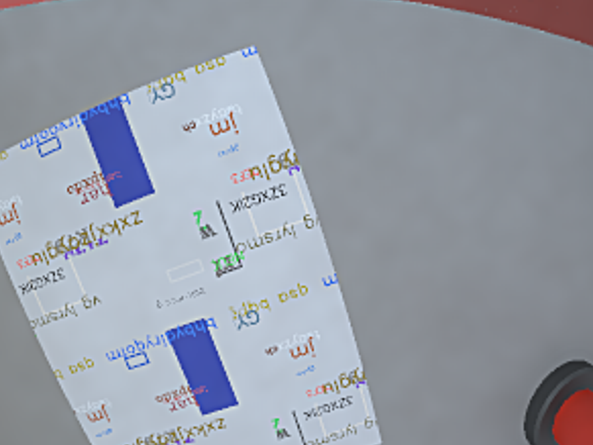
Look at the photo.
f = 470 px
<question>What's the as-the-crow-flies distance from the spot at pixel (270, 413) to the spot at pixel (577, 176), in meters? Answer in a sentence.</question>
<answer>Measured point to point, the spot at pixel (270, 413) and the spot at pixel (577, 176) are 0.298 meters apart.</answer>
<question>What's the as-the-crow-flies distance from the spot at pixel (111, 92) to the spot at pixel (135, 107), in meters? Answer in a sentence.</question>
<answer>Measured point to point, the spot at pixel (111, 92) and the spot at pixel (135, 107) are 0.019 meters apart.</answer>
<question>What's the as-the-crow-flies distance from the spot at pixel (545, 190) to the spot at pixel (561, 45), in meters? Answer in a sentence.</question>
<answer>Measured point to point, the spot at pixel (545, 190) and the spot at pixel (561, 45) are 0.116 meters apart.</answer>
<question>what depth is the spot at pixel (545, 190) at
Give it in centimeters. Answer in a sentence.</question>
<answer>The estimated depth of the spot at pixel (545, 190) from the camera is 32.4 centimeters.</answer>
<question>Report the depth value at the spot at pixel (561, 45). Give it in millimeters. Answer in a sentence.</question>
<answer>From where the picture was taken, the spot at pixel (561, 45) is about 315 millimeters away.</answer>
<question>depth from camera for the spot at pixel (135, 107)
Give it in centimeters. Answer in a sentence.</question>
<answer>The depth of the spot at pixel (135, 107) is 27.8 centimeters.</answer>
